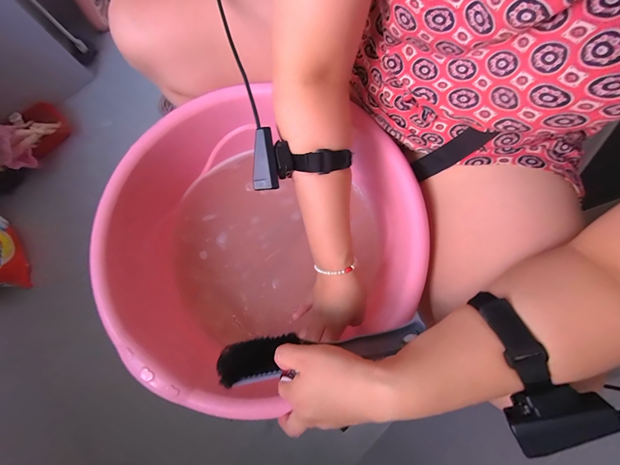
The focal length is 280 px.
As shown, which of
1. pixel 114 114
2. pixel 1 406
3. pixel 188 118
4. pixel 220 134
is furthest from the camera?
pixel 114 114

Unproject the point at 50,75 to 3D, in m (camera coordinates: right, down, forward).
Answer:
(-0.992, -0.599, 1.075)

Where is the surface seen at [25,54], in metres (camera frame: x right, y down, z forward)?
(-0.996, -0.625, 0.987)

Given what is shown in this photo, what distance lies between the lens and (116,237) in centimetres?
41.8

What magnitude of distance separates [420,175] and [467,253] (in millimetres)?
134

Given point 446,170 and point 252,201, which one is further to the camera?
point 252,201

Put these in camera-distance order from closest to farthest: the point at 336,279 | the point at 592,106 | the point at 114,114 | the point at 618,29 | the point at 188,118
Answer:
the point at 618,29 → the point at 592,106 → the point at 336,279 → the point at 188,118 → the point at 114,114

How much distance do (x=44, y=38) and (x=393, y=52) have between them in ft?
4.652

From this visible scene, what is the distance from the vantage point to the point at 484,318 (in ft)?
0.777

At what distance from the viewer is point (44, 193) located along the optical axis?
3.356 feet

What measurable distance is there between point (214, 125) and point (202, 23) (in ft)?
0.451

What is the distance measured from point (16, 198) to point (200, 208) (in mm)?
900

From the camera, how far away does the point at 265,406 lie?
0.338 m

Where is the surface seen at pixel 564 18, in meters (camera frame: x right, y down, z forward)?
(0.184, -0.155, 0.204)

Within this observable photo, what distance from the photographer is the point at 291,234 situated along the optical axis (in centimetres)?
50.6

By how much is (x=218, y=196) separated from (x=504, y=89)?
449mm

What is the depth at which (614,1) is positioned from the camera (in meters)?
0.177

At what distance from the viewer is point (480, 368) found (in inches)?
8.72

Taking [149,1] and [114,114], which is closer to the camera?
[149,1]

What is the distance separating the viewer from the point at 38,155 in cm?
93.4

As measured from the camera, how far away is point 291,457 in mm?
868

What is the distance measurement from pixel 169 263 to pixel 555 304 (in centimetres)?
50.5

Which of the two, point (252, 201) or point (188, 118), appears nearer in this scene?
point (188, 118)
